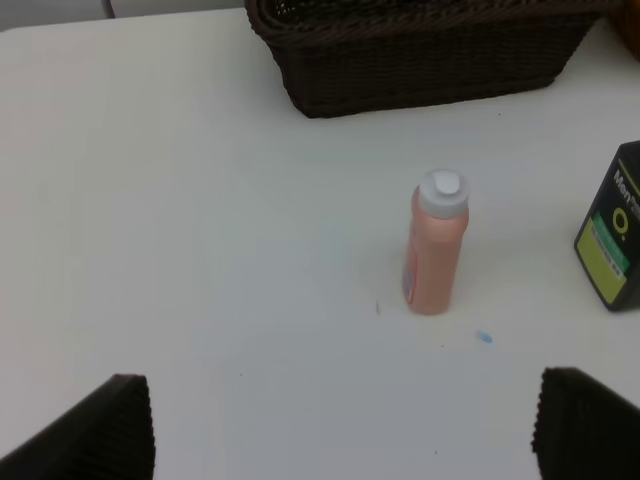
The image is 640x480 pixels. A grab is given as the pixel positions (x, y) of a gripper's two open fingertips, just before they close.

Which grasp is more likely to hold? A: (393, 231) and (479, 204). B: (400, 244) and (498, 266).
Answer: A

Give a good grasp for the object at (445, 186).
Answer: [[392, 215], [486, 229]]

